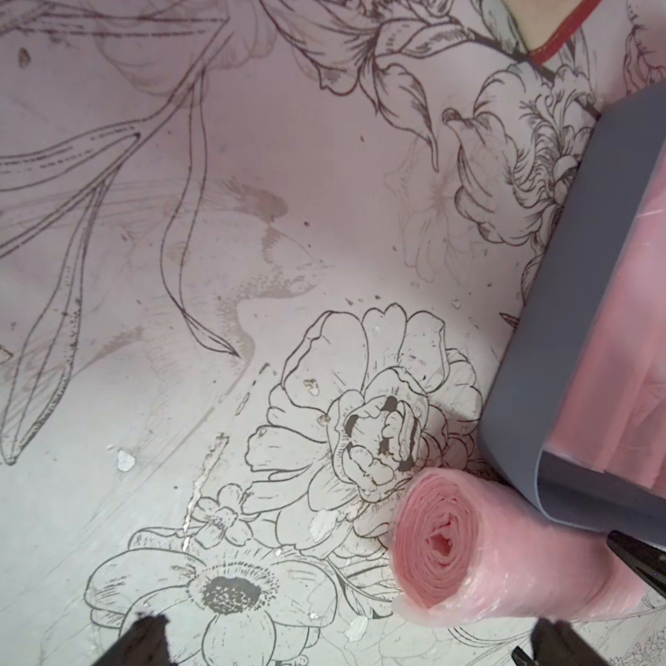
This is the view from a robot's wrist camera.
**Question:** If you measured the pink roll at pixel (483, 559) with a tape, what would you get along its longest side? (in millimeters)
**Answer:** 99 mm

